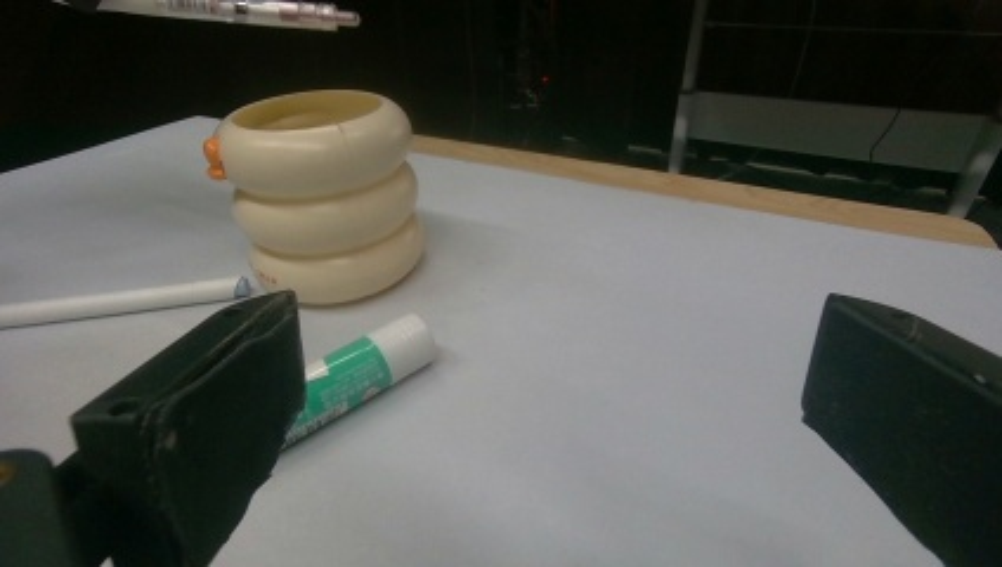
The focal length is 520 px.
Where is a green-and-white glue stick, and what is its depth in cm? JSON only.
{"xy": [391, 353], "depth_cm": 22.6}
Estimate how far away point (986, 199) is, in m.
1.539
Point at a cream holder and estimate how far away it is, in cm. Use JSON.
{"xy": [308, 150], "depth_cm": 23.8}
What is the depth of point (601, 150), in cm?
194.7
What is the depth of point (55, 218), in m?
0.404
